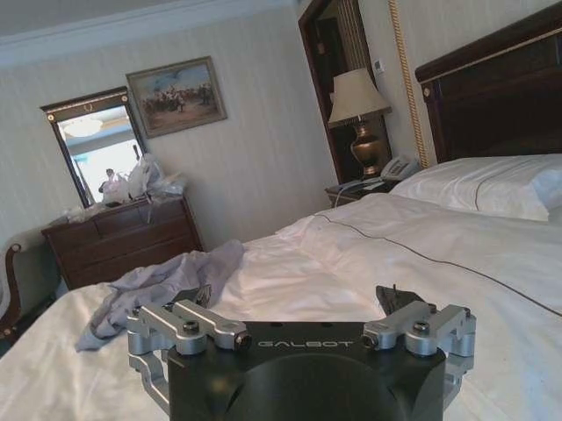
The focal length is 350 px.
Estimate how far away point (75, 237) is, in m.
2.808
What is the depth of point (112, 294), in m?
1.124
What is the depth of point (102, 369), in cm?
79.6
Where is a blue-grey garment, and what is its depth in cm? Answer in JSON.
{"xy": [154, 284], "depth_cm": 105.8}
